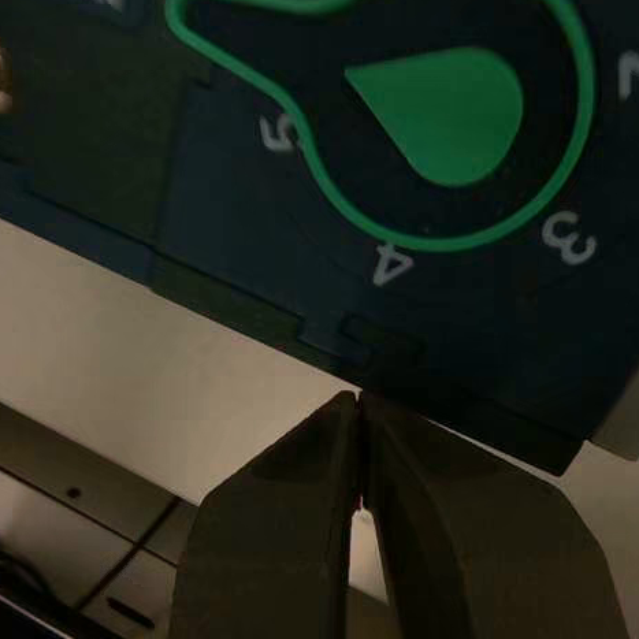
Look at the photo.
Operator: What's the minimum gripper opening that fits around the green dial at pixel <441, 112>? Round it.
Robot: 2cm
